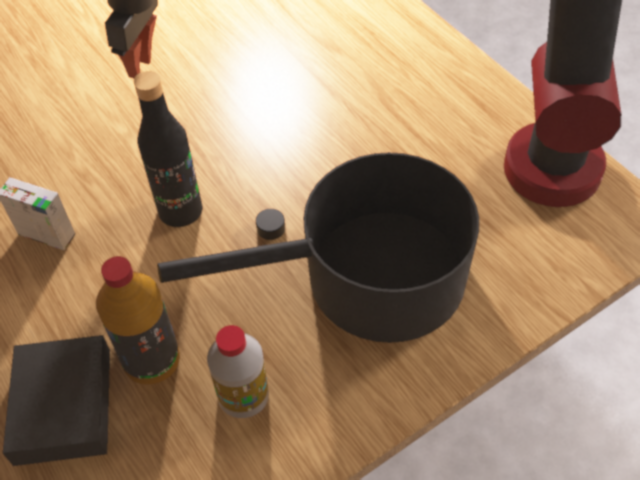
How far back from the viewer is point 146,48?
105.9cm

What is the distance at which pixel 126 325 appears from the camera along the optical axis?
2.872ft

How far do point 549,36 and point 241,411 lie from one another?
542mm

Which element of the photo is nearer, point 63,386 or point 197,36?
point 63,386

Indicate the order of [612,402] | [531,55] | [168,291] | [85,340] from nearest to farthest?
[85,340]
[168,291]
[612,402]
[531,55]

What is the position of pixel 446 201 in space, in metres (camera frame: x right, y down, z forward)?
(0.155, -0.047, 1.044)

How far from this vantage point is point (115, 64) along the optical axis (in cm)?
130.4

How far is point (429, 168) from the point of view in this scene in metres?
1.025

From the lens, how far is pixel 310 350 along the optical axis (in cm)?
100.1

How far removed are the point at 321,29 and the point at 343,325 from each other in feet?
1.785

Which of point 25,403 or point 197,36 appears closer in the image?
point 25,403

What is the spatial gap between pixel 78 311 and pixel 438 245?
1.489 feet

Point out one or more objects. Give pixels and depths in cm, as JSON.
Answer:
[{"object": "box", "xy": [58, 401], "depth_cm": 93.1}, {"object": "bottle", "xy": [238, 372], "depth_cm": 87.8}]

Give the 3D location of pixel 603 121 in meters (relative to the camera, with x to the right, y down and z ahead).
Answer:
(0.331, -0.138, 0.996)

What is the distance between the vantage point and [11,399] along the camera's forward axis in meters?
0.934

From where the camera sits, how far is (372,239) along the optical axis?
1.089m

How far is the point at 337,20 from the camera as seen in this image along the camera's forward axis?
1350mm

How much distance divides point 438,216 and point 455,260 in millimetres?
60
